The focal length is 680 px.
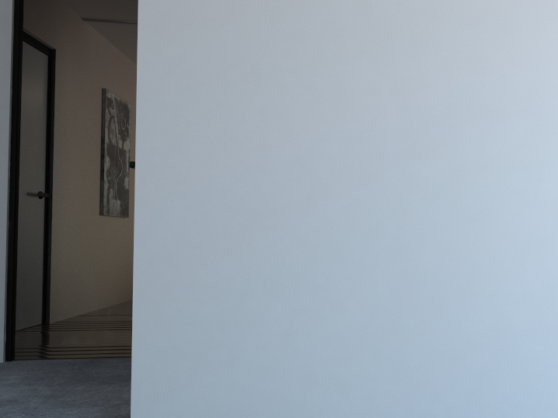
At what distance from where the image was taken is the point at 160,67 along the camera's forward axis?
7.71 feet

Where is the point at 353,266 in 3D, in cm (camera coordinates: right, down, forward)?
(25, 19, 226)

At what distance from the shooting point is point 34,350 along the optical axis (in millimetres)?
4101

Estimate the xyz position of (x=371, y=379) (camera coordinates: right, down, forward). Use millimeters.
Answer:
(304, 565, 2242)

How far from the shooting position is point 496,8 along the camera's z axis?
2.26m

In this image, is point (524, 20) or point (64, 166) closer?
point (524, 20)

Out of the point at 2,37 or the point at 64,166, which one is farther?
the point at 64,166

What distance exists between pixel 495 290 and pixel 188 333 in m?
1.03

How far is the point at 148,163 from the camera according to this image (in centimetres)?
234

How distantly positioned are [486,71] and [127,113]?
540 cm

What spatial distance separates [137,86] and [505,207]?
129 centimetres

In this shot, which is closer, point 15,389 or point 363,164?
point 363,164

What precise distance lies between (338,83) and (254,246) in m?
0.62

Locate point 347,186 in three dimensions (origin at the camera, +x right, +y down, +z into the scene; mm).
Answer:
(228, -74, 2278)

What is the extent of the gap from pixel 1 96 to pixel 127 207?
3.41 metres

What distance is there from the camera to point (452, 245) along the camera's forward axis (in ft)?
7.35

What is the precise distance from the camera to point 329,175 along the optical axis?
228 centimetres

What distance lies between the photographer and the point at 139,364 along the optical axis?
231cm

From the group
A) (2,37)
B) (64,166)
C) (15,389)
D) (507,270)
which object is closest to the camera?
(507,270)

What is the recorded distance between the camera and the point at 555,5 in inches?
88.4

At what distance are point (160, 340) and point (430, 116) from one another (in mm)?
1165

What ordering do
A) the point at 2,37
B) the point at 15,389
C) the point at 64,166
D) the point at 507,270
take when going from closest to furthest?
the point at 507,270
the point at 15,389
the point at 2,37
the point at 64,166

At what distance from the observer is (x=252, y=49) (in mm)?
2326
